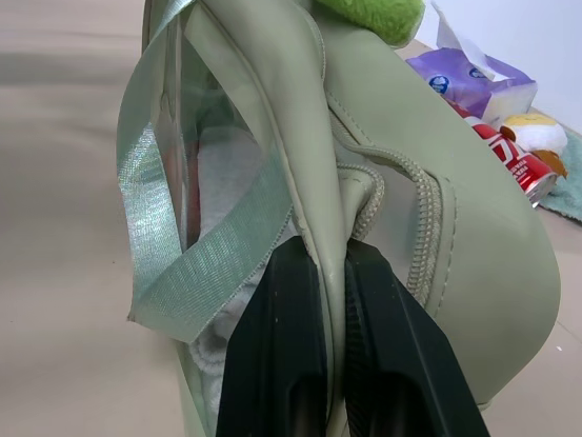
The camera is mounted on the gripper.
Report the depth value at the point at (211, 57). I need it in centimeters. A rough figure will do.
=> 14 centimeters.
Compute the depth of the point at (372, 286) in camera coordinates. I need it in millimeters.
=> Roughly 72 millimeters from the viewpoint.
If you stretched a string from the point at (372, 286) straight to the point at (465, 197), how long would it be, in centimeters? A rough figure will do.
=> It's about 4 centimeters.
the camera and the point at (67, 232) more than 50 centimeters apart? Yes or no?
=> no
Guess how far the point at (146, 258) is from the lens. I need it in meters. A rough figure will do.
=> It's about 0.16 meters away.
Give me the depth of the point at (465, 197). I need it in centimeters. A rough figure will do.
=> Somewhere near 10 centimeters.
